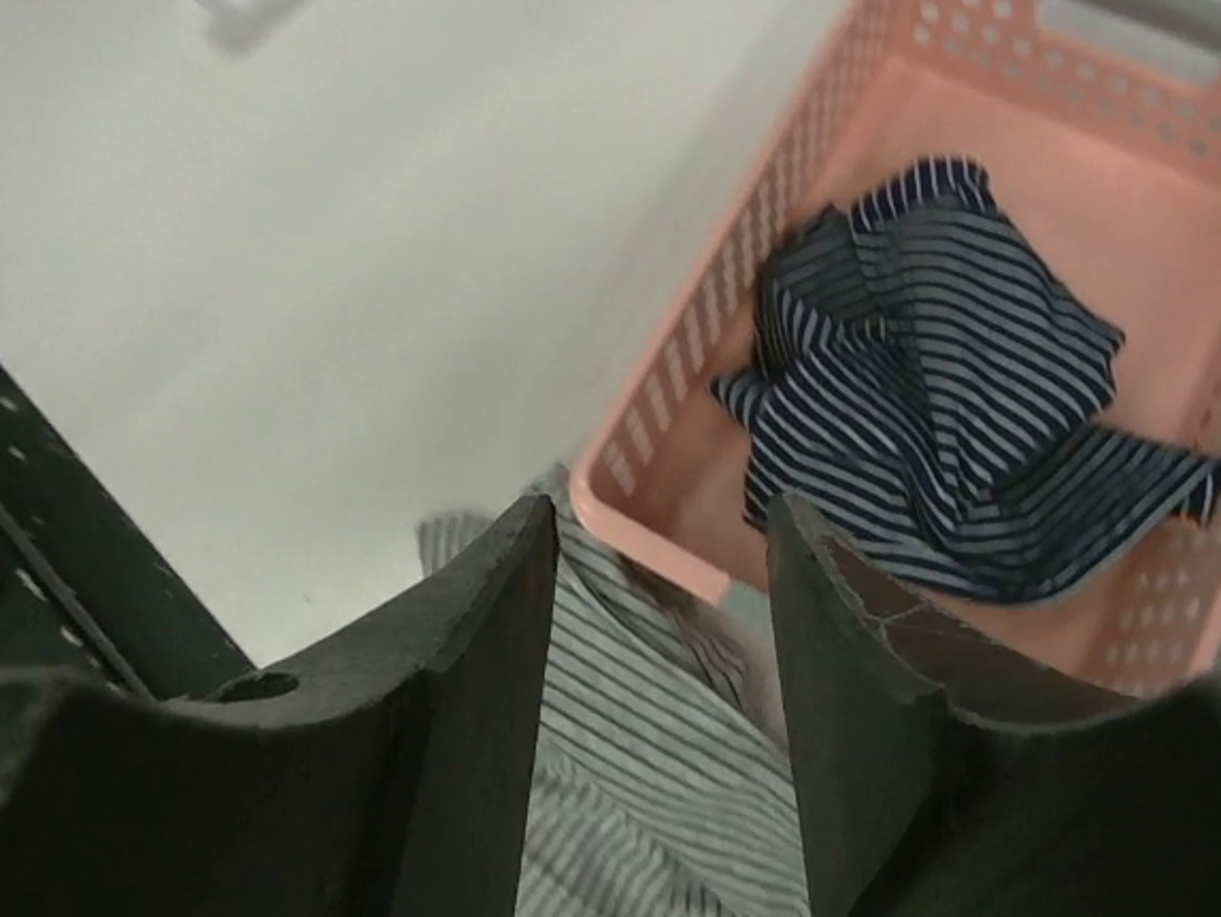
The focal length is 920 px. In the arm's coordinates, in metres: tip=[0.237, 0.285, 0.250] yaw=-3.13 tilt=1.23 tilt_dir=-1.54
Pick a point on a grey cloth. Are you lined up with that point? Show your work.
Grey cloth: at (662, 801)
Going straight down, the gripper lands at: (691, 636)
Error right in the image ≈ -0.011 m
Error up in the image ≈ -0.056 m
Image right, in the arm's axes = (cos(yaw), sin(yaw)) = (cos(-3.13), sin(-3.13)) = (-1.000, -0.012)
Image up, in the arm's axes = (-sin(yaw), cos(yaw)) = (0.012, -1.000)
Move = error right * image right + error up * image up = -0.011 * (-1.000, -0.012) + (-0.056) * (0.012, -1.000) = (0.010, 0.056) m
Target = tip + move = (0.237, 0.285) + (0.010, 0.056) = (0.247, 0.341) m
Length of the move = sqrt(0.010^2 + 0.056^2) = 0.057 m
Lined up (within 0.02 m)? 0.057 >= 0.02, so no
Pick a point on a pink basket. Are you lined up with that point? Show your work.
Pink basket: at (1188, 192)
Going straight down, the gripper lands at: (691, 636)
Error right in the image ≈ 0.229 m
Error up in the image ≈ 0.202 m
Image right, in the arm's axes = (cos(yaw), sin(yaw)) = (cos(-3.13), sin(-3.13)) = (-1.000, -0.012)
Image up, in the arm's axes = (-sin(yaw), cos(yaw)) = (0.012, -1.000)
Move = error right * image right + error up * image up = 0.229 * (-1.000, -0.012) + 0.202 * (0.012, -1.000) = (-0.227, -0.205) m
Target = tip + move = (0.237, 0.285) + (-0.227, -0.205) = (0.010, 0.080) m
Length of the move = sqrt((-0.227)^2 + (-0.205)^2) = 0.306 m
Lined up (within 0.02 m)? 0.306 >= 0.02, so no
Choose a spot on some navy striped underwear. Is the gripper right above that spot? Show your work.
Navy striped underwear: at (926, 386)
Going straight down, the gripper lands at: (691, 636)
Error right in the image ≈ 0.085 m
Error up in the image ≈ 0.084 m
Image right, in the arm's axes = (cos(yaw), sin(yaw)) = (cos(-3.13), sin(-3.13)) = (-1.000, -0.012)
Image up, in the arm's axes = (-sin(yaw), cos(yaw)) = (0.012, -1.000)
Move = error right * image right + error up * image up = 0.085 * (-1.000, -0.012) + 0.084 * (0.012, -1.000) = (-0.084, -0.085) m
Target = tip + move = (0.237, 0.285) + (-0.084, -0.085) = (0.153, 0.200) m
Length of the move = sqrt((-0.084)^2 + (-0.085)^2) = 0.120 m
Lined up (within 0.02 m)? 0.120 >= 0.02, so no
